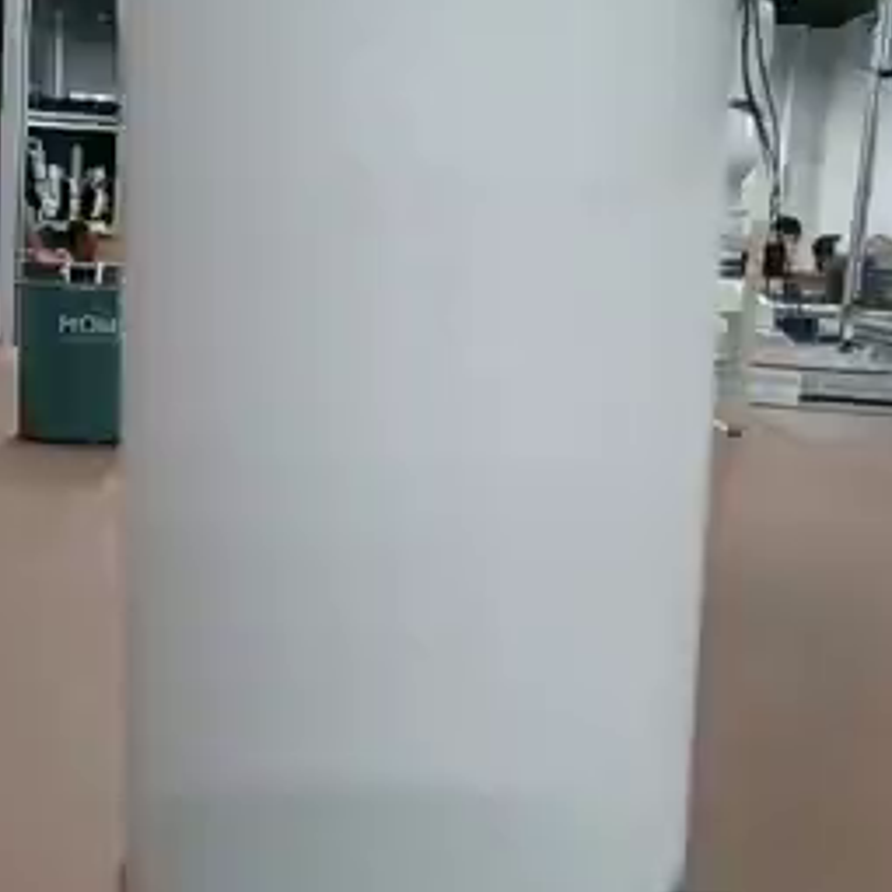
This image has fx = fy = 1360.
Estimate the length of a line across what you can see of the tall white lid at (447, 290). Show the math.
Physical span ≈ 5.4 cm
Endpoints: (128, 284), (712, 295)
Span in the image = √((712 − 128)² + (295 − 284)²) = 584 px
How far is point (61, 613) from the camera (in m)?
0.487
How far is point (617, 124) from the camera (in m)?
0.115
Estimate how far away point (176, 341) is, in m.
0.123
